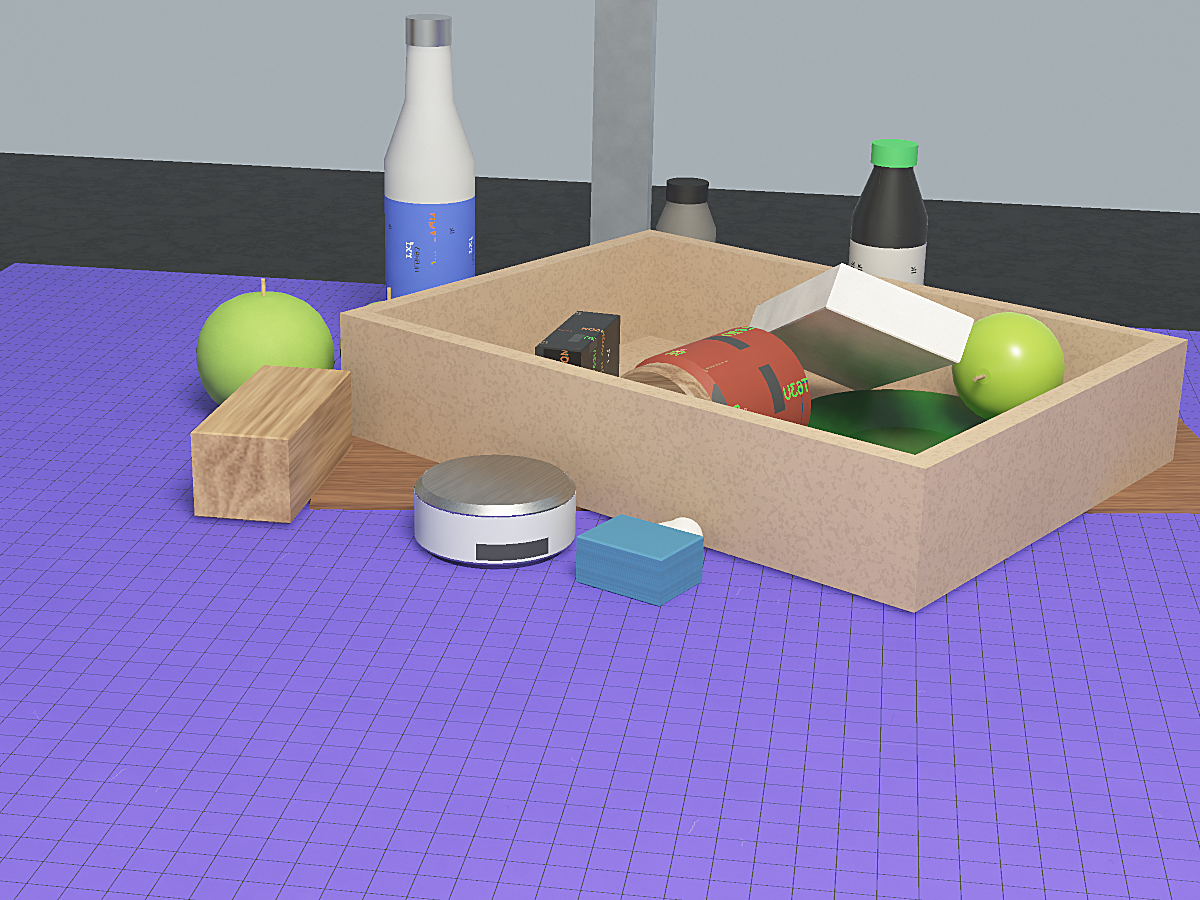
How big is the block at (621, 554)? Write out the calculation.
Real span ≈ 6.5 cm
Endpoints: (576, 543), (701, 576)
Apparent span = √((701 - 576)² + (576 - 543)²) = 129 px
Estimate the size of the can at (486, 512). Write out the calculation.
Real span ≈ 8.3 cm
Endpoints: (414, 512), (575, 512)
Apparent span = 575 - 414 = 161 px
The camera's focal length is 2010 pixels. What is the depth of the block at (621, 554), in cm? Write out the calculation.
Distance = focal length · real span / apparent span = 2010 · 6.5 / 129 = 101.3 cm
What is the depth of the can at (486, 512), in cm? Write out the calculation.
Distance = focal length · real span / apparent span = 2010 · 8.3 / 161 = 103.6 cm
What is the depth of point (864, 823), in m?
0.798
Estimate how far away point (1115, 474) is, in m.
1.143
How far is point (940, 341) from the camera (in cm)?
111.3
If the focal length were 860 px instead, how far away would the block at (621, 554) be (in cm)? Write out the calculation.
Distance = focal length · real span / apparent span = 860 · 6.5 / 129 = 43.3 cm
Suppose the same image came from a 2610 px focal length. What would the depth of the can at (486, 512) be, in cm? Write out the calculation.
Distance = focal length · real span / apparent span = 2610 · 8.3 / 161 = 134.6 cm
